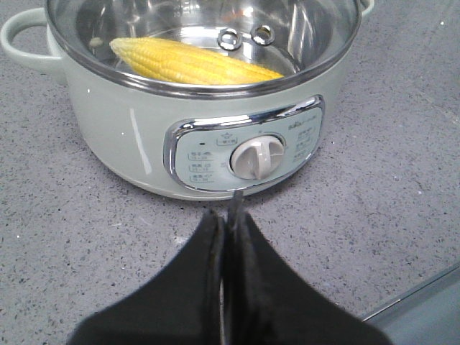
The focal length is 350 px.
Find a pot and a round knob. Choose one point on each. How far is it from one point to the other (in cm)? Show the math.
Pot: at (187, 141), depth ≈ 22.8 cm
Round knob: at (257, 156), depth ≈ 23.4 cm
Difference across the image ≈ 4.7 cm
Depth difference = 23.4 − 22.8 = 0.6 cm
Total distance = √(difference across the image² + depth difference²) = √(4.7² + 0.6²) = 4.7 cm
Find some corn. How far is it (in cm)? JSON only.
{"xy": [162, 59], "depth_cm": 29.8}
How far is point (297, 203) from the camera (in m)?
0.320
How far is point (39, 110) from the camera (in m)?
0.379
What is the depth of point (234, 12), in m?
0.384
